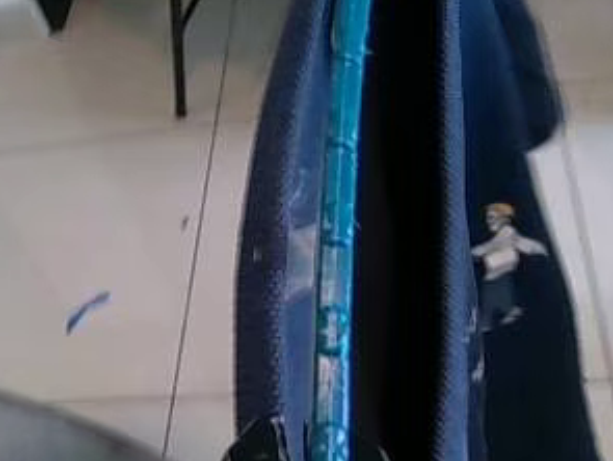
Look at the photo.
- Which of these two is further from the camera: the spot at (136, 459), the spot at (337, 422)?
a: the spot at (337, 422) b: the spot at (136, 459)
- b
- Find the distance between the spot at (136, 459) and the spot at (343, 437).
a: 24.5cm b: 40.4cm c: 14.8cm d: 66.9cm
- b
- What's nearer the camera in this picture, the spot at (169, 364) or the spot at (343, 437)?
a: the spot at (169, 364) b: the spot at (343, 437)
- b
